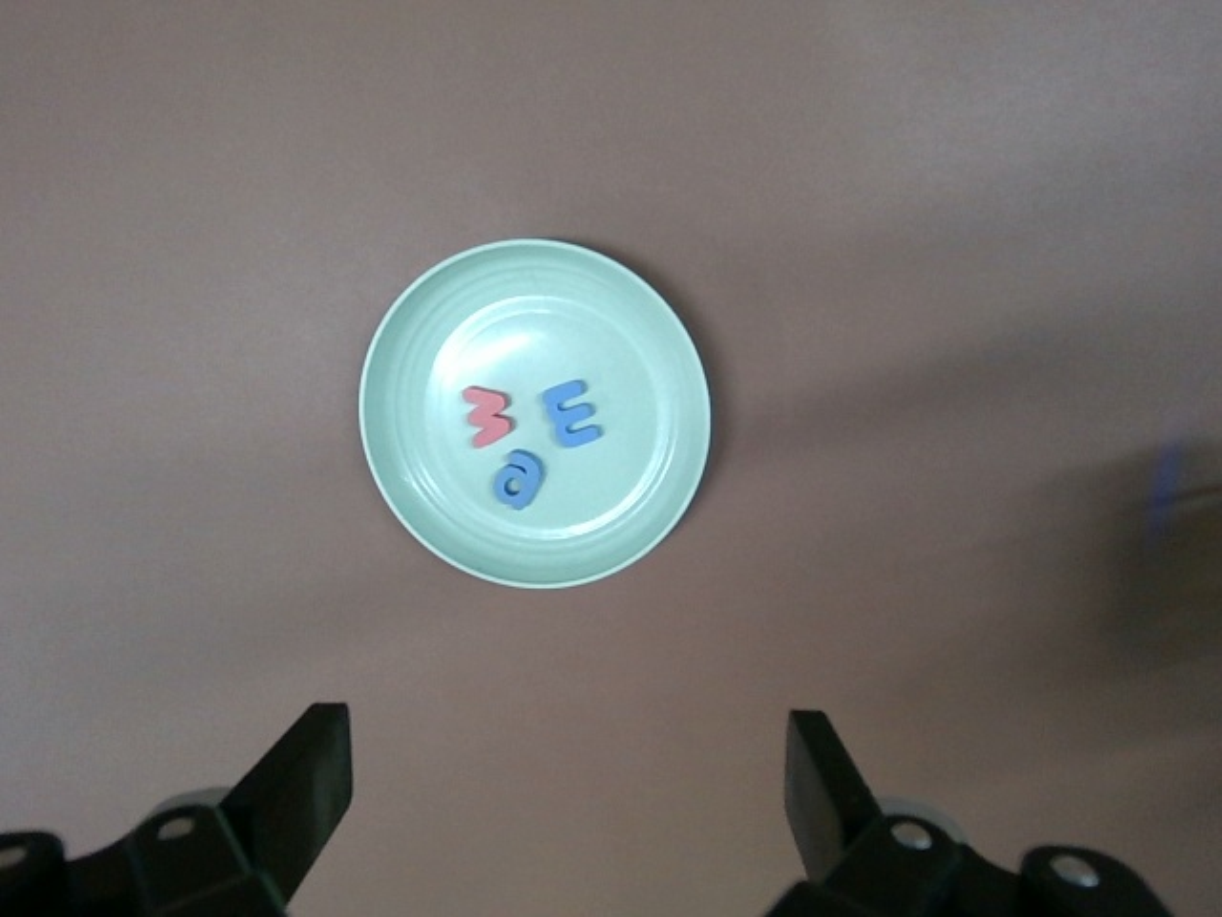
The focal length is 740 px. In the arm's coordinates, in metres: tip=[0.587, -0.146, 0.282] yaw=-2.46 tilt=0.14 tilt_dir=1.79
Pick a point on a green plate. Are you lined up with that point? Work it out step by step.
Green plate: pixel (537, 390)
Going straight down, the gripper lands at: (629, 469)
Offset right in the picture ≈ -0.053 m
Offset up in the picture ≈ 0.048 m
Picture right, in the arm's axes = (cos(yaw), sin(yaw)) = (cos(-2.46), sin(-2.46)) = (-0.777, -0.630)
Picture up, in the arm's axes = (-sin(yaw), cos(yaw)) = (0.630, -0.777)
Move = offset right · picture right + offset up · picture up = -0.053 · (-0.777, -0.630) + 0.048 · (0.630, -0.777) = (0.071, -0.004) m
New position = tip + move = (0.587, -0.146) + (0.071, -0.004) = (0.658, -0.150) m
Length of the move = √(0.071² + (-0.004)²) = 0.071 m
Lined up (within 0.02 m)? 0.071 ≥ 0.02, so no
